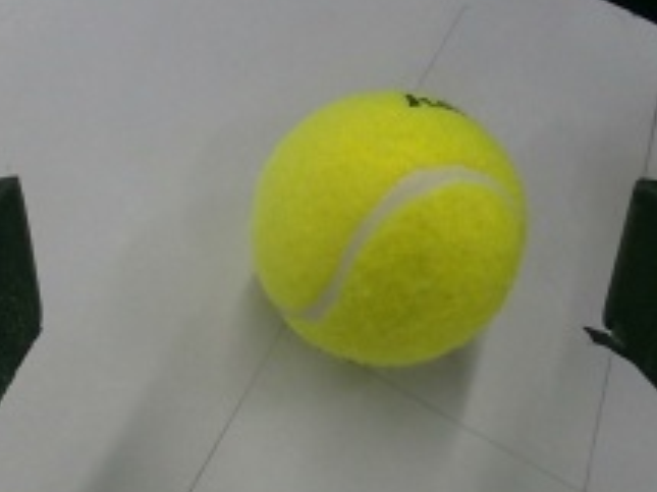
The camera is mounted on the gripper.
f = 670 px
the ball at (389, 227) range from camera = 14 cm
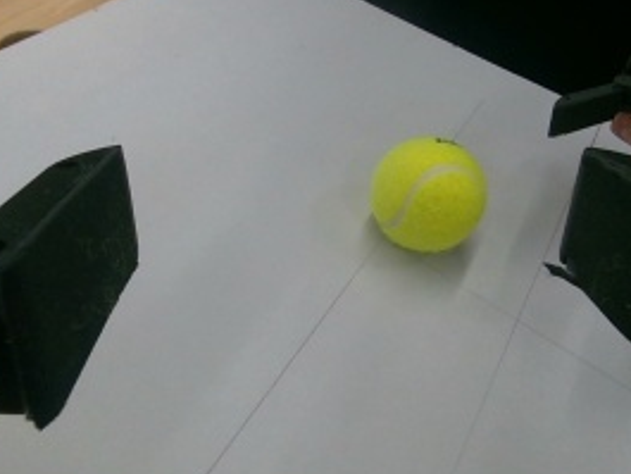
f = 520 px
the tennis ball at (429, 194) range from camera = 27 cm
